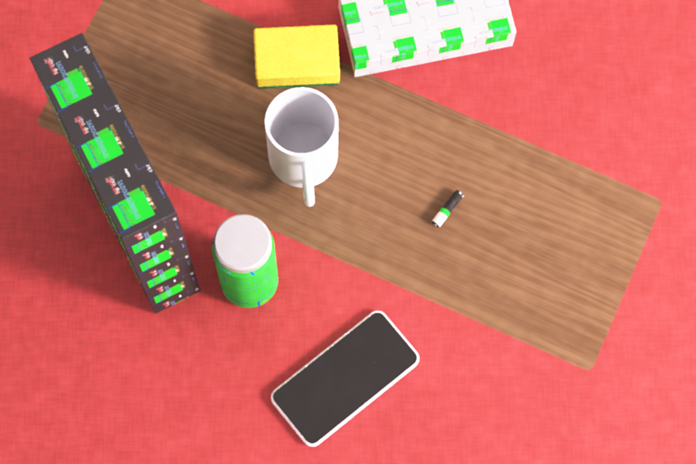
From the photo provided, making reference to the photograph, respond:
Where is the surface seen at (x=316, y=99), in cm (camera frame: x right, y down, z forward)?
(-3.3, -13.6, 163.5)

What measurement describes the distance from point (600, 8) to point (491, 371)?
0.431 metres

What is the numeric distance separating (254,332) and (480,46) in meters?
0.398

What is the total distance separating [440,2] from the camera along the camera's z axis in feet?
5.635

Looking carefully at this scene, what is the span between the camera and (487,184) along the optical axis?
1.702m

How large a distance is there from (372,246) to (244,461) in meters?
0.263

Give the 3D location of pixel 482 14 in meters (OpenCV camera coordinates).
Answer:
(0.145, -0.236, 1.714)

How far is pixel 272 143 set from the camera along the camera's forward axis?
5.265 feet

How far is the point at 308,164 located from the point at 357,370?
21.8 centimetres

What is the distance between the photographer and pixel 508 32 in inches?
67.28

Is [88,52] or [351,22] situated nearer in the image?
[88,52]

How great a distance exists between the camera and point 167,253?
58.47 inches

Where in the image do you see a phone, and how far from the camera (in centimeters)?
(344, 378), 163.2 centimeters

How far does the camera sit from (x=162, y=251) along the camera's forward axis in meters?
1.474

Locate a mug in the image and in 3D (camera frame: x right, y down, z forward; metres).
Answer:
(302, 133), at (-0.049, -0.107, 1.711)

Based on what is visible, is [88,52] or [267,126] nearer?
[88,52]

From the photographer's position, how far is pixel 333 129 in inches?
65.50

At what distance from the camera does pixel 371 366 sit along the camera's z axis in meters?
1.636
